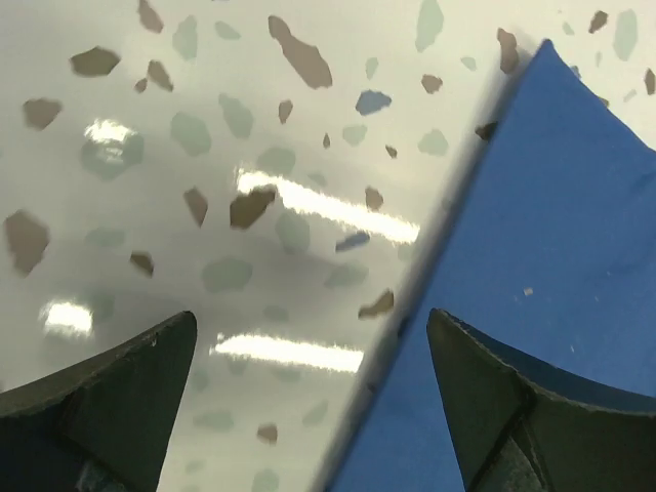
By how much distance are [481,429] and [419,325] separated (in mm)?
93

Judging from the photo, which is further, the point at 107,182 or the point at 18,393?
the point at 107,182

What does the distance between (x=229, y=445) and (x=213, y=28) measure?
0.545 feet

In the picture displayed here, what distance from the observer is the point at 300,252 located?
16.6 cm

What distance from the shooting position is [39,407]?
6.9 centimetres

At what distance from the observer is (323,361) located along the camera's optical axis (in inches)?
7.09

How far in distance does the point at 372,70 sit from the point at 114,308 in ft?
0.444

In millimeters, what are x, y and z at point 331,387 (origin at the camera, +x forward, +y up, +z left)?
(185, -64, 1)

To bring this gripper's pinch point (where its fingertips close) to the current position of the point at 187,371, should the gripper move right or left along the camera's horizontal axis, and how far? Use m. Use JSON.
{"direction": "left", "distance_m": 0.043}

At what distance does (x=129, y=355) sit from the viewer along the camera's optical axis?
0.099 metres

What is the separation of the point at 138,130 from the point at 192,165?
0.021 metres

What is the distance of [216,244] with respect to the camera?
15.4cm

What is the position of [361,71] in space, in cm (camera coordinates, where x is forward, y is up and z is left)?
(15.9, 7.1, -1.1)

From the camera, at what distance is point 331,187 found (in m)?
0.165

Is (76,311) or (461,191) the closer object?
(76,311)

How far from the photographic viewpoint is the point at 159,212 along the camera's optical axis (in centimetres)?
14.4

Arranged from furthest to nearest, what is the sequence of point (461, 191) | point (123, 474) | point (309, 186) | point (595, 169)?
point (595, 169)
point (461, 191)
point (309, 186)
point (123, 474)

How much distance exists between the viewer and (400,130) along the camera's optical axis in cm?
17.0

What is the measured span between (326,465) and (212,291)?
0.105m

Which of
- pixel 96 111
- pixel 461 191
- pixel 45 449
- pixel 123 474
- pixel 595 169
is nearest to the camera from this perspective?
pixel 45 449

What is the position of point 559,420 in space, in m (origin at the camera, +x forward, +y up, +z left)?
(0.065, -0.028, -0.037)

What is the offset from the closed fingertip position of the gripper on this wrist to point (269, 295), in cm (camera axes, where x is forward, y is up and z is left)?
(1.7, 0.5, 1.9)

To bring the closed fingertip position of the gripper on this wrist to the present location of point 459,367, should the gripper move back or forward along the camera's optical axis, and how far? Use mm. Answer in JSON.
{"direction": "back", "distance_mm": 35}

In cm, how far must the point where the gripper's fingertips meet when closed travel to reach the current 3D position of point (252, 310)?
3.0

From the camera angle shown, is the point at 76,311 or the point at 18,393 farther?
the point at 76,311

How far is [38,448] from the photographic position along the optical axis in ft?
0.220

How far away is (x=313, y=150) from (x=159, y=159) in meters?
0.057
